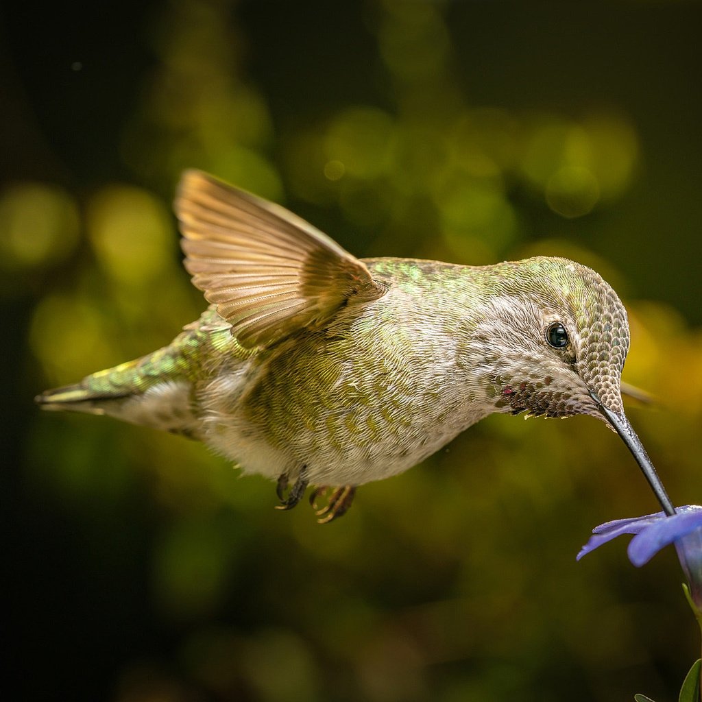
Point (311, 321) and the hummingbird at (360, 352) are 0.3 inches apart.
Point (369, 345) appears at a camera distance of 6.7 inches.
Point (423, 352) lies at a distance from point (369, 345) of about 0.3 inches.
The image puts the hummingbird at a depth of 6.7 inches.
The image puts point (311, 321) at a depth of 6.7 inches.
Along the camera's viewing axis, point (423, 352) is 6.6 inches out.
The depth of point (310, 475) is 7.0 inches.
